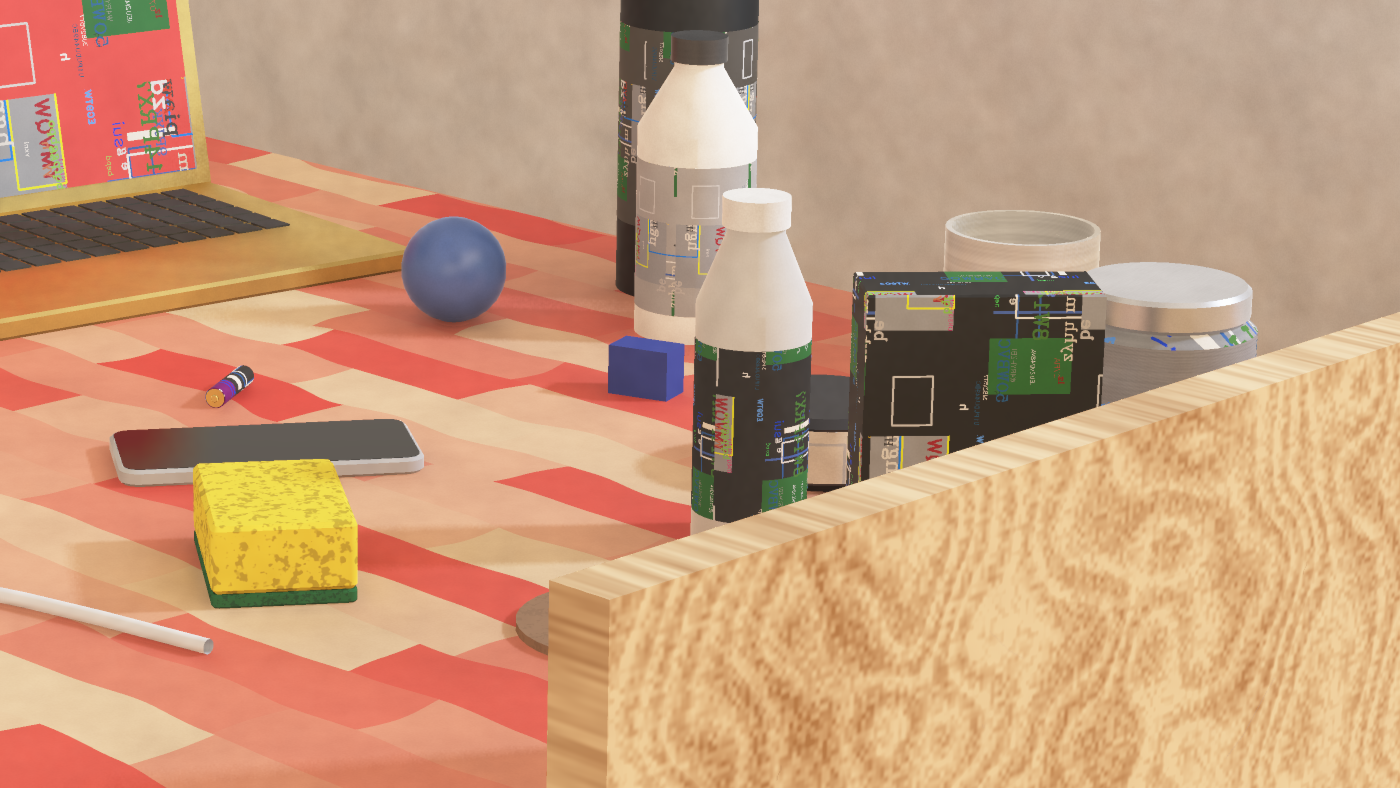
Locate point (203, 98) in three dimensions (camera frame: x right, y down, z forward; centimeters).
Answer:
(-36.7, -21.8, 285.7)

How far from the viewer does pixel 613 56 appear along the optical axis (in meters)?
2.563

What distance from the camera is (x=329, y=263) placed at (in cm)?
214.2

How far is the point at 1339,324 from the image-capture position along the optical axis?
2.211 meters

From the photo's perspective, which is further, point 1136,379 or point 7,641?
point 1136,379

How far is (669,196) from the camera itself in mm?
2019

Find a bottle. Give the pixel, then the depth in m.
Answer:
(751,367), 1.673 m

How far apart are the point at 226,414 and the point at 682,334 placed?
0.879 ft

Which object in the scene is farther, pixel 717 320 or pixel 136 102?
pixel 136 102

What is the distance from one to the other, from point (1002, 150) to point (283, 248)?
461 mm

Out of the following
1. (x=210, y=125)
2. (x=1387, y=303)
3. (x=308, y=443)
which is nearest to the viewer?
(x=308, y=443)

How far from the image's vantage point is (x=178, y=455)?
5.896 feet

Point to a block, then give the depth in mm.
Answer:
(646, 368), 1932 mm

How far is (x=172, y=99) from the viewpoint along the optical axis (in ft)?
7.582

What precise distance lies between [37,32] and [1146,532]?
1310 millimetres

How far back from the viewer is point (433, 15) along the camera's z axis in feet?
8.769

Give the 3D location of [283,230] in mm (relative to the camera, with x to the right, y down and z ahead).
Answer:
(-238, -94, 2213)

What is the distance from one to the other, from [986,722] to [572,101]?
1598mm

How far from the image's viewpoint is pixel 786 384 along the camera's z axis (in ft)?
5.513
